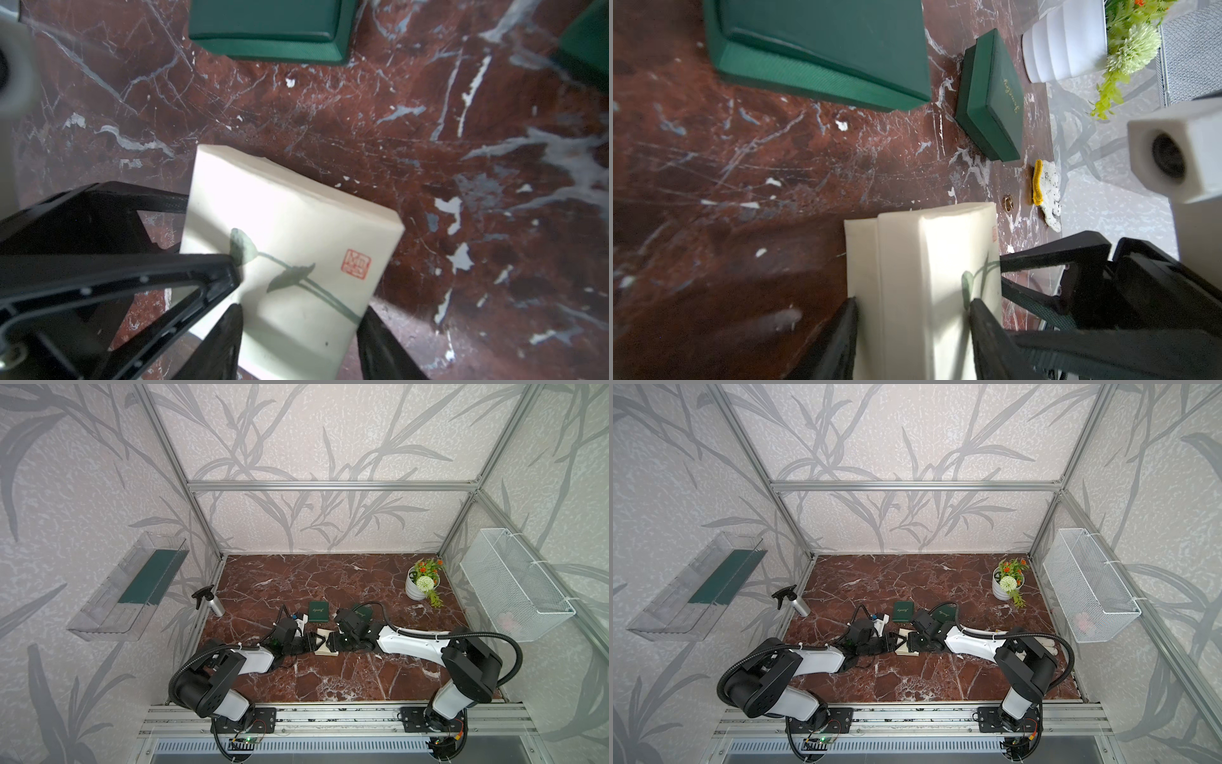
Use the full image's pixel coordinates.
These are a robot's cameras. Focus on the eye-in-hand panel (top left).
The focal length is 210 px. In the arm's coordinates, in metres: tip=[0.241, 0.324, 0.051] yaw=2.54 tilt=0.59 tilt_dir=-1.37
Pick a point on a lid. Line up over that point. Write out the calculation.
Lid: at (281, 203)
Where the gripper would land: (298, 313)
Error right in the image ≈ -0.002 m
Error up in the image ≈ 0.046 m
Image right, in the arm's axes = (cos(yaw), sin(yaw)) = (cos(2.54), sin(2.54)) = (-0.824, 0.566)
Image up, in the arm's axes = (-sin(yaw), cos(yaw)) = (-0.566, -0.824)
Move = error right × image right + error up × image up = -0.002 × (-0.824, 0.566) + 0.046 × (-0.566, -0.824) = (-0.024, -0.039) m
Goal = tip + move = (0.241, 0.324) + (-0.024, -0.039) = (0.217, 0.285) m
Length of the move = √((-0.024)² + (-0.039)²) = 0.046 m
Lined up before moving (within 0.02 m)? 0.046 ≥ 0.02, so no
